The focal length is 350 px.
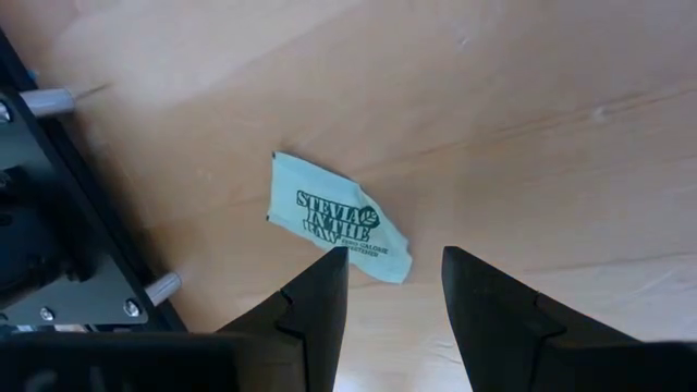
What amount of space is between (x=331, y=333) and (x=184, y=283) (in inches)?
5.97

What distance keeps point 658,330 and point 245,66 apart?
16.3 cm

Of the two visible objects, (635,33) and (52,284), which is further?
(52,284)

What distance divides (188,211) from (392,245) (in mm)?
103

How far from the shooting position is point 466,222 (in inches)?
4.72

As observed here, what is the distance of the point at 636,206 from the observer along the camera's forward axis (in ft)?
0.322

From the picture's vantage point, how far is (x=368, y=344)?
0.533 ft

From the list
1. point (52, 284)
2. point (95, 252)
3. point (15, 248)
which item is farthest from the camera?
point (52, 284)

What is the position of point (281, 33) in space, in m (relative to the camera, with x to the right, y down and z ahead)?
(-0.023, -0.055, 0.117)

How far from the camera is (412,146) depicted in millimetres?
116

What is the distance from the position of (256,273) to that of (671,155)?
16.0cm

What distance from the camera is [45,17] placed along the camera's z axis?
156mm

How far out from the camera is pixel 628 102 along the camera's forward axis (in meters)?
0.089

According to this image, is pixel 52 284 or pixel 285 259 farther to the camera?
pixel 52 284

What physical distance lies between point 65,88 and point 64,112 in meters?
0.012

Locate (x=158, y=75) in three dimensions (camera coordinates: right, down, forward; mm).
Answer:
(-80, -51, 145)

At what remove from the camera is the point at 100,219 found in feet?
0.589

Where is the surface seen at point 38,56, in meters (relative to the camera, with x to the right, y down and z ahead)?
(-0.150, -0.069, 0.168)

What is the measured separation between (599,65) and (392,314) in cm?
11.2

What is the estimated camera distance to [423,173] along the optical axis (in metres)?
0.118

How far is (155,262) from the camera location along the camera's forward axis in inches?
7.98

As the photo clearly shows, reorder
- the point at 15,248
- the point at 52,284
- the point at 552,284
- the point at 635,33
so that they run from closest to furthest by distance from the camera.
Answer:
the point at 635,33, the point at 552,284, the point at 15,248, the point at 52,284

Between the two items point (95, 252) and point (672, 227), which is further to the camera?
point (95, 252)
